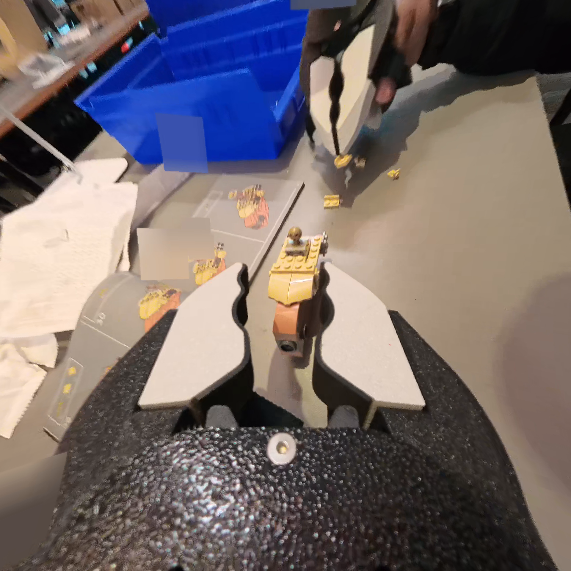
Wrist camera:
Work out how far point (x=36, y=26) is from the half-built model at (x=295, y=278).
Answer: about 2198 millimetres
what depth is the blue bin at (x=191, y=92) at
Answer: about 270 millimetres
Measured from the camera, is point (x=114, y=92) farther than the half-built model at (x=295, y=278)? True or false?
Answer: true
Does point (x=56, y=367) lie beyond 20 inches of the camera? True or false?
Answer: false
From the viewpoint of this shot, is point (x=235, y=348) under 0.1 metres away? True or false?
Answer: true
